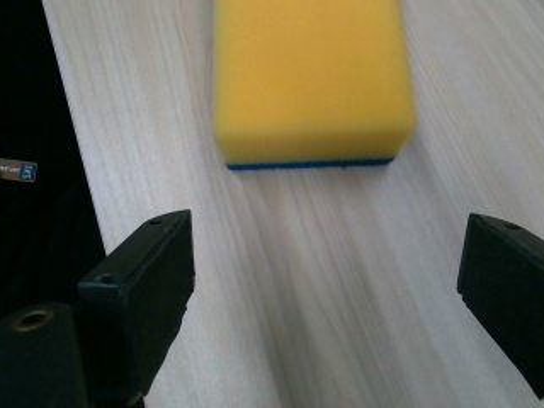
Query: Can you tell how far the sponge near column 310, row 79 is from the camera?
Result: Around 4.9 in.
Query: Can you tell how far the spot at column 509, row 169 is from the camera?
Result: Around 5.9 in.
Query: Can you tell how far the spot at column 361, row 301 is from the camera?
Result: Around 5.5 in.
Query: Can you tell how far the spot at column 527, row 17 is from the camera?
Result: Around 6.6 in.
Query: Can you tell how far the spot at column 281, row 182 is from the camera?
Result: Around 6.0 in.
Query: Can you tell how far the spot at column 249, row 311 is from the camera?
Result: Around 5.6 in.
